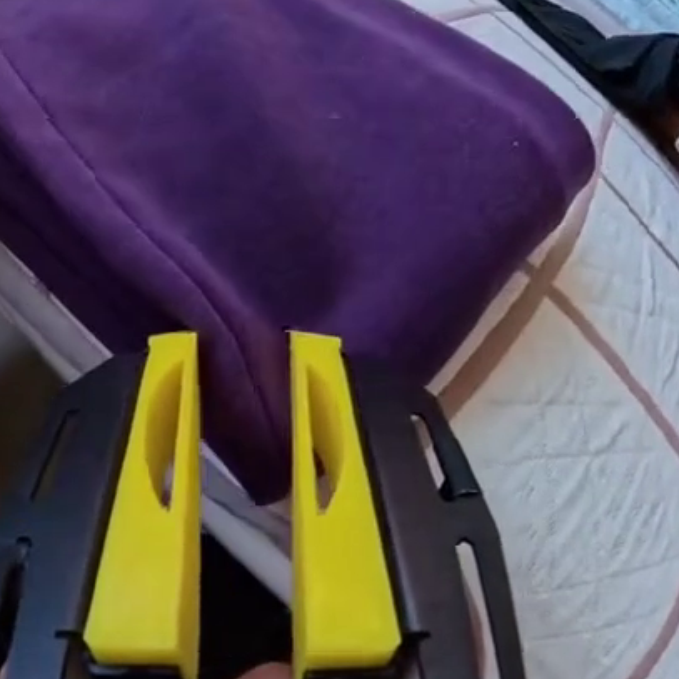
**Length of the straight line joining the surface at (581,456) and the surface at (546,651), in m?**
Approximately 0.085 m

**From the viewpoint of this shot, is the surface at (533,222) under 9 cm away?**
No

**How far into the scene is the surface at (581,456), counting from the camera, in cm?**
Approximately 18.9 cm

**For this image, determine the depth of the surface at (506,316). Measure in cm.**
Approximately 20.1 cm

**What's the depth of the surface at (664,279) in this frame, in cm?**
Approximately 29.7 cm

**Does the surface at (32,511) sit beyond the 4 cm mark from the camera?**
Yes

